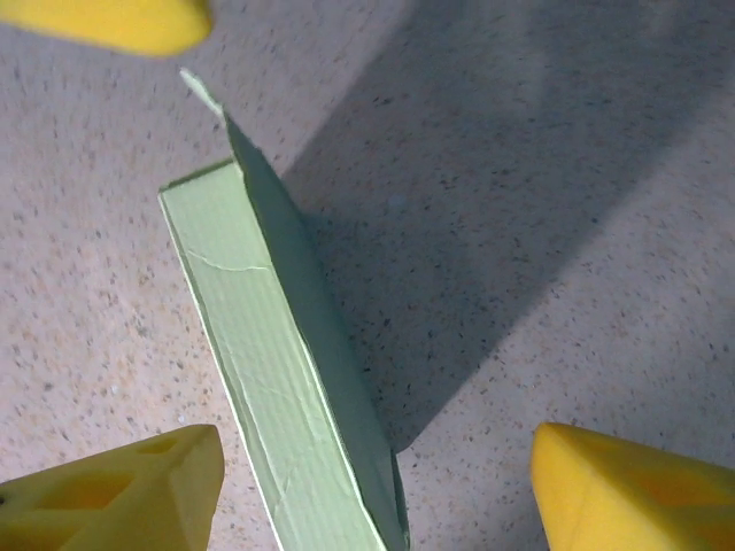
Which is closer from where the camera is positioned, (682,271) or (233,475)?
(233,475)

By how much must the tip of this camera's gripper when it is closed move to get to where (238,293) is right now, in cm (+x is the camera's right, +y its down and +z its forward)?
(-4.8, -3.0, 6.6)

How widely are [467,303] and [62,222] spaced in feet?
0.79

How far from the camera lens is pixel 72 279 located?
0.838 ft

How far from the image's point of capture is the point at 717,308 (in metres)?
0.27

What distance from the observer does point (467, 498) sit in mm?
252

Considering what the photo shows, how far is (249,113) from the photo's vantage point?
273 millimetres

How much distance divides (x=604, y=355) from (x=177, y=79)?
12.10 inches

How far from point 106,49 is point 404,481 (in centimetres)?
31.3

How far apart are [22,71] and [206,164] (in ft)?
0.41

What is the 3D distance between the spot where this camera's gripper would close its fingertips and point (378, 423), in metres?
0.16

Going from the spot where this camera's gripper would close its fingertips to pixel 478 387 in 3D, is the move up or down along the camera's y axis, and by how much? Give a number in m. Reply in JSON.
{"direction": "down", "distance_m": 0.028}

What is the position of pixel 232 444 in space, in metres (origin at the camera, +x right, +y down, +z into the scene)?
(-0.076, 0.092, 0.249)

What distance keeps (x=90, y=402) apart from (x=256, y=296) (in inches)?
6.26

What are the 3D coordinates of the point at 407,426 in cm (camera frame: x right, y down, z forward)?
(2.2, 8.3, 25.5)

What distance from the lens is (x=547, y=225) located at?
27.4 cm

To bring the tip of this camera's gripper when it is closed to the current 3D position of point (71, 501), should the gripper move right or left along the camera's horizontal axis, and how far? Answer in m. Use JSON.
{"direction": "left", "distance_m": 0.048}

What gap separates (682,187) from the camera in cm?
28.2

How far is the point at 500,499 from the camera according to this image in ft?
0.83

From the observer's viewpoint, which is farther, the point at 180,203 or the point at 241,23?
the point at 241,23

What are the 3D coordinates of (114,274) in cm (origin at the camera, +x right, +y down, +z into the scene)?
(-14.7, -0.3, 25.7)

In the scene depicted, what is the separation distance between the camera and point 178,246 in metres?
0.16

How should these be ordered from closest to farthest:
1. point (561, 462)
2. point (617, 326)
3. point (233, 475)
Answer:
point (561, 462) < point (233, 475) < point (617, 326)

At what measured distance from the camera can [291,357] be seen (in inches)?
6.13

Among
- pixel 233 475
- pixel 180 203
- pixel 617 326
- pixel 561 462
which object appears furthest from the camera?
pixel 617 326

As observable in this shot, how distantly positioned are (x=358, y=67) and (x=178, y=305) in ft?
0.60

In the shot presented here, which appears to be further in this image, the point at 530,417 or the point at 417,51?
the point at 417,51
